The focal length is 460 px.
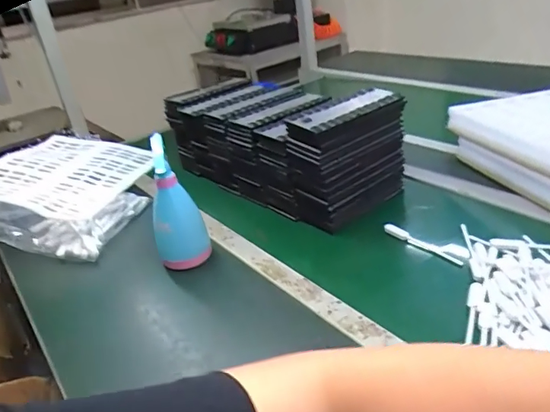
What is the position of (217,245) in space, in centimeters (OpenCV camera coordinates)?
(-9.6, 6.6, 77.3)

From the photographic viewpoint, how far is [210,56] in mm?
2364

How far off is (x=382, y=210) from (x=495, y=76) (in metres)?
1.041

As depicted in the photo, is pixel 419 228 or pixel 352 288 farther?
pixel 419 228

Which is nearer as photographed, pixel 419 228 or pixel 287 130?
pixel 287 130

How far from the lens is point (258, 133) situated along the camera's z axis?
785 millimetres

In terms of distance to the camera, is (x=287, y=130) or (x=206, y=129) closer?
(x=287, y=130)

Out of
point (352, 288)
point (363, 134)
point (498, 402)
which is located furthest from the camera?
point (363, 134)

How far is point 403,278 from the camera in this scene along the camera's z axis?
25.65 inches

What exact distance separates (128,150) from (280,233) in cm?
41.1

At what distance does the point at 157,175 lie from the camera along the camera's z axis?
2.152ft

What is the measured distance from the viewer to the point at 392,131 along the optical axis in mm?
761

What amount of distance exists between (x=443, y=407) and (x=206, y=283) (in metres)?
0.507

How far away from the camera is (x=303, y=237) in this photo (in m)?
0.779

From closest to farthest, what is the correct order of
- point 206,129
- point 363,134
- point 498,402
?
point 498,402 < point 363,134 < point 206,129

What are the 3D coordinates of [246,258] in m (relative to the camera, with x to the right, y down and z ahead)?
(-0.044, 0.084, 0.724)

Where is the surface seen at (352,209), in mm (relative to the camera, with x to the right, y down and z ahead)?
(132, 6, 781)

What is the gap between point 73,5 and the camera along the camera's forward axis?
2447 millimetres

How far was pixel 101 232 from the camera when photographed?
2.643 feet

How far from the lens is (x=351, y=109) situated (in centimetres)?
72.2

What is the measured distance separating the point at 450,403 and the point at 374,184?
1.889ft

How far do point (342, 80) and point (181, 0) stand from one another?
1.116 metres

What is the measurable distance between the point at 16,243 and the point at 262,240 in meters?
0.436
